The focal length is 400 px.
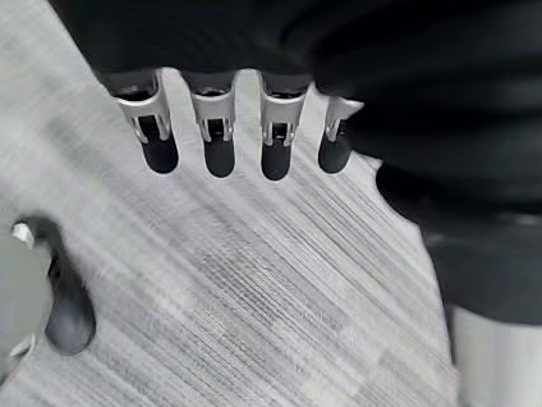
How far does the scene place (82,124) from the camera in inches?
20.80

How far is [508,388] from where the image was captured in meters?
0.07

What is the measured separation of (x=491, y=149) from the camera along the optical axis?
55 mm

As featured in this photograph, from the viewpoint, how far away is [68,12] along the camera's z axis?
8.7 cm

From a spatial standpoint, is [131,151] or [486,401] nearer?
[486,401]

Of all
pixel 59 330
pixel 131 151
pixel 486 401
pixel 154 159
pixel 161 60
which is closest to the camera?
pixel 486 401

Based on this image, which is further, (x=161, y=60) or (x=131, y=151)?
(x=131, y=151)

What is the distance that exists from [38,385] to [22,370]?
29 millimetres

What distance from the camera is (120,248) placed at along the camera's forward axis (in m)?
0.54

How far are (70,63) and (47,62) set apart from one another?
0.03 m

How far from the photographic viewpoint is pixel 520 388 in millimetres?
73

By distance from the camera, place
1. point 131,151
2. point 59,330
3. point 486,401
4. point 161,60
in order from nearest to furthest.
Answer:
point 486,401, point 161,60, point 59,330, point 131,151

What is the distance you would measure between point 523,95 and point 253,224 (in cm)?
52.6

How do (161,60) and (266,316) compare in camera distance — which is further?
(266,316)

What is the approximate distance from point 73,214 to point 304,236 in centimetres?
31.5

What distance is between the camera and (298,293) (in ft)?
1.93

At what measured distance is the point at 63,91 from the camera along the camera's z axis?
1.725ft

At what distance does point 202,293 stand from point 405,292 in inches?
12.47

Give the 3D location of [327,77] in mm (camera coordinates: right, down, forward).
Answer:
(10, -22, 73)

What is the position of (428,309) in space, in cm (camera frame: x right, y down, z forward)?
(25.4, 17.0, 63.3)

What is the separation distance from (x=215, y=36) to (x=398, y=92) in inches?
1.67

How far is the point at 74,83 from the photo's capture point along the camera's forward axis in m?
0.53

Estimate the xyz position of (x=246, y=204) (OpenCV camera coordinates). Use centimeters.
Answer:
(-3.5, 0.2, 56.9)
